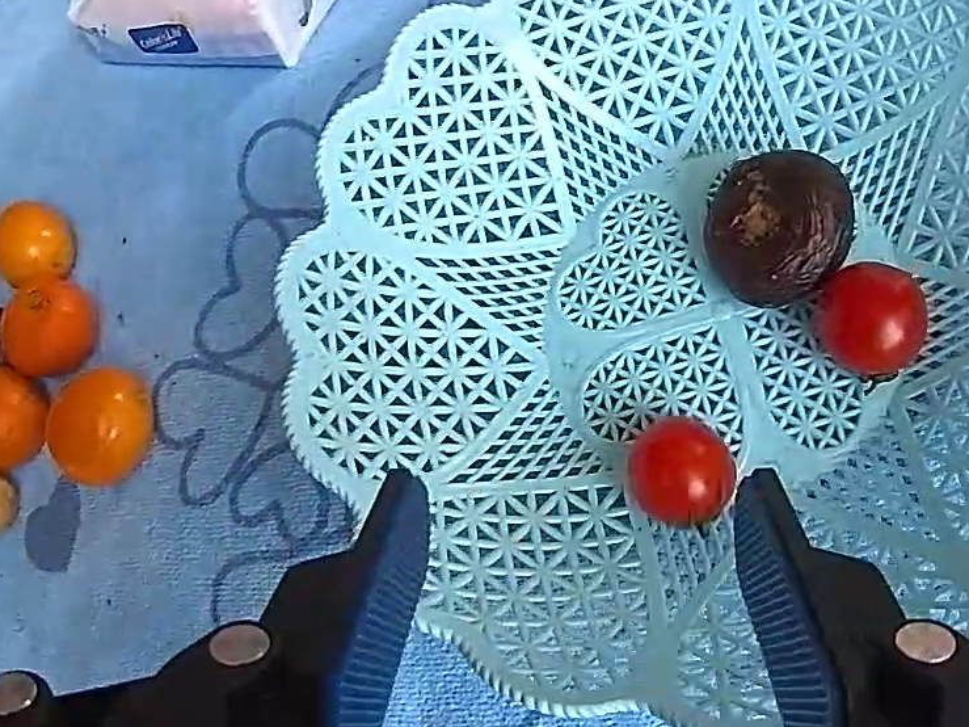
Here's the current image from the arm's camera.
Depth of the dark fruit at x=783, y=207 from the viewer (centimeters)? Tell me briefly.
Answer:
Looks like 20.1 centimeters.
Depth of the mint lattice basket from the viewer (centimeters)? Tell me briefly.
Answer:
Looks like 23.8 centimeters.
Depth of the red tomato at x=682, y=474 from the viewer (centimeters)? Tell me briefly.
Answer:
Looks like 17.9 centimeters.
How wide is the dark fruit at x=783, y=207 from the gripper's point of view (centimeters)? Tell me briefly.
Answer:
Approximately 3.9 centimeters.
